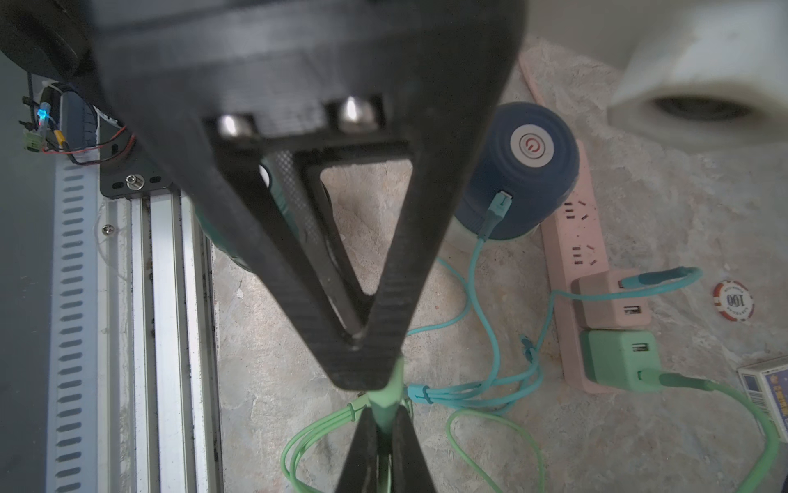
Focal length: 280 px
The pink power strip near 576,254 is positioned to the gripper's right.
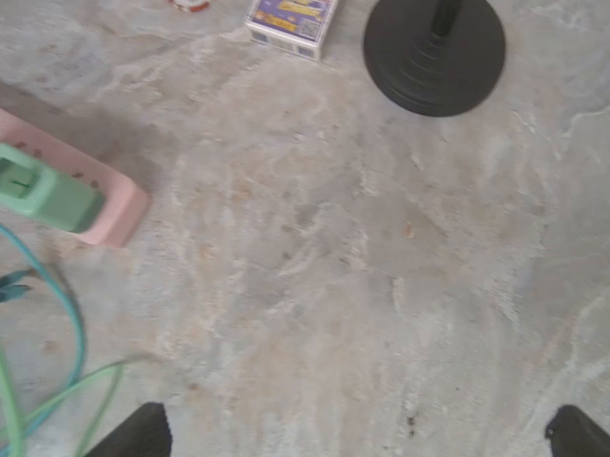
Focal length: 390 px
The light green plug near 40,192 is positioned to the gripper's left.
